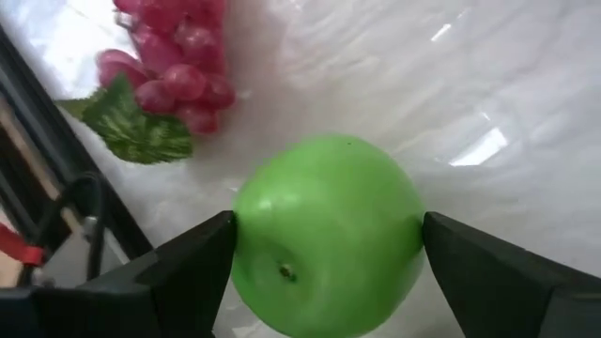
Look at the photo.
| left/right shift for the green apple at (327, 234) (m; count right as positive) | -0.003 |
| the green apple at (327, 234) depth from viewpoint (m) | 0.091 |
